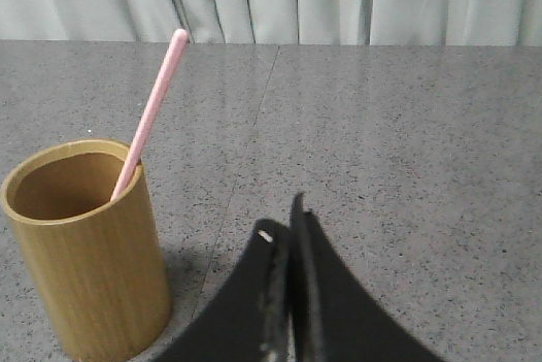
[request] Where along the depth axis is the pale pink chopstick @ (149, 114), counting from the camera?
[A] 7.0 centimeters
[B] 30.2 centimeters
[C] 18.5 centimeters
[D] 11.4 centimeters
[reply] B
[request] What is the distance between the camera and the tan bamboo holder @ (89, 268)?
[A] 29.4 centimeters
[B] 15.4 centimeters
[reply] A
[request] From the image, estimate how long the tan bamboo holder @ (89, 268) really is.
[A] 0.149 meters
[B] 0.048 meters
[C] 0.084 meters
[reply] A
